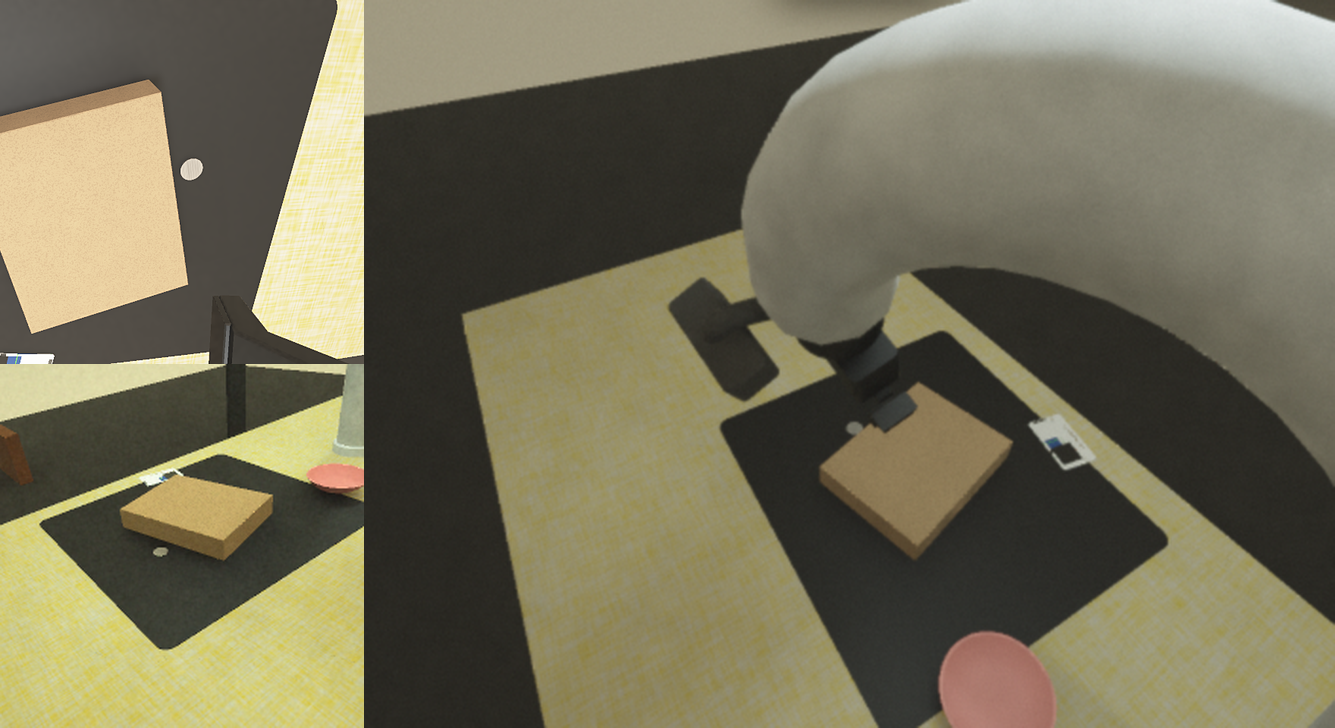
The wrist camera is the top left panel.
How far away is the box from the hand's fingertips in cm?
29.4
Compute the depth of the coin in camera coordinates. Give it in cm.
48.2
For the coin, what's the left/right correction for the gripper in cm? Positive means left.
-7.2
